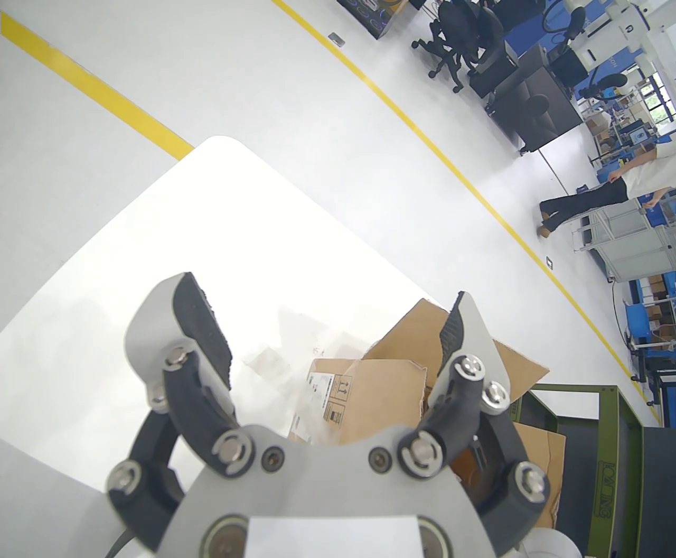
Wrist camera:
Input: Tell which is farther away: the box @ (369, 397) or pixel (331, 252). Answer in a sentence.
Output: My answer is pixel (331, 252).
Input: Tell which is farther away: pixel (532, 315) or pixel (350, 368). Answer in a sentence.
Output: My answer is pixel (532, 315).
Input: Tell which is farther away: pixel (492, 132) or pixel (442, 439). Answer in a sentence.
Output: My answer is pixel (492, 132).
